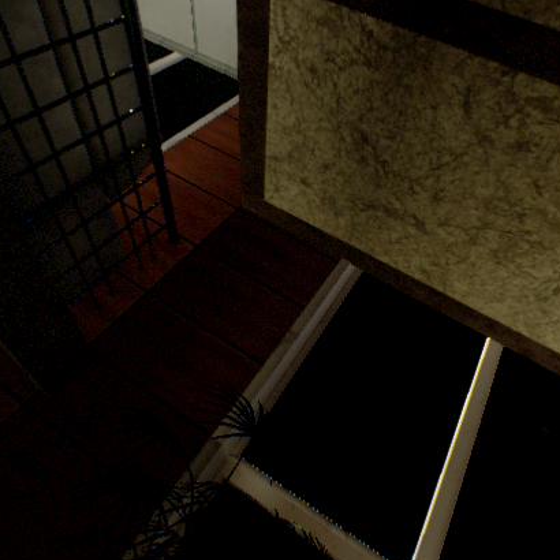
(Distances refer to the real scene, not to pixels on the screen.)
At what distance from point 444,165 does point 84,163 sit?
200 cm

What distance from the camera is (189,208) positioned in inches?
146

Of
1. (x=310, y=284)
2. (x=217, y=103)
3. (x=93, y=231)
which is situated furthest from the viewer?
(x=217, y=103)

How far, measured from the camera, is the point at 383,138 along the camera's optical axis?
2.43 metres

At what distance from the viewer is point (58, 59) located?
2.09 metres

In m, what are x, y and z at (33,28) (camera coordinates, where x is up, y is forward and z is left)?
(1.07, 1.87, 1.03)

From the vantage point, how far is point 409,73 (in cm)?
206

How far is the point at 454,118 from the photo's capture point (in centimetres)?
208

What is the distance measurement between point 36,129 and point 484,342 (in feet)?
10.4

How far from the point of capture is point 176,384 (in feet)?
9.47

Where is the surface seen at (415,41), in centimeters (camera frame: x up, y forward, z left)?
(116, 193, -66)

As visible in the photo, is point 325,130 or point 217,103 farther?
point 217,103

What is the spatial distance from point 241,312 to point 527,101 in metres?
2.22

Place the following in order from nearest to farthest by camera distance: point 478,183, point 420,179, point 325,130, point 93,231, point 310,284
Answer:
1. point 478,183
2. point 420,179
3. point 325,130
4. point 93,231
5. point 310,284

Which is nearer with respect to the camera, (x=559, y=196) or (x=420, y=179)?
(x=559, y=196)

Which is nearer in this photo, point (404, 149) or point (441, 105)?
point (441, 105)

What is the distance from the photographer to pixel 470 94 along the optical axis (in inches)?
76.8

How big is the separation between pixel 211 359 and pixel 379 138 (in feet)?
5.73

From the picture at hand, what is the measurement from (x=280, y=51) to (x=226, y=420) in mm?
2179

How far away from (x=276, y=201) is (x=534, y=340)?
2122mm

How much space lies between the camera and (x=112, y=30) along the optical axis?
7.14ft

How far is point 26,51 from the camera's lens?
6.25ft

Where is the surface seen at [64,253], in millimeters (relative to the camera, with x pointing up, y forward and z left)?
(179, 2744, 1231)
